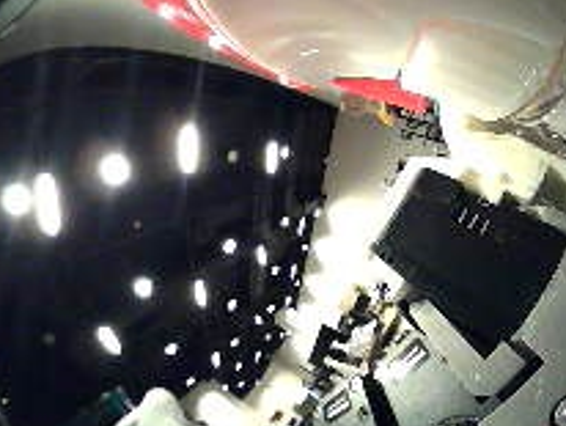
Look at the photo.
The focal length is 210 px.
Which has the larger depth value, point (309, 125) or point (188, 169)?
Probably point (309, 125).

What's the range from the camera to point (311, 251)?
I'd estimate 22.5 feet.

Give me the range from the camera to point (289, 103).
Looks like 15.3 feet.

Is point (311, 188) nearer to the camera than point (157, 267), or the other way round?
I'd say point (157, 267).

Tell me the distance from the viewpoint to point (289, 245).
20.6 feet, roughly.

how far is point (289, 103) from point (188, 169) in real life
Somewhere around 10.1 feet.

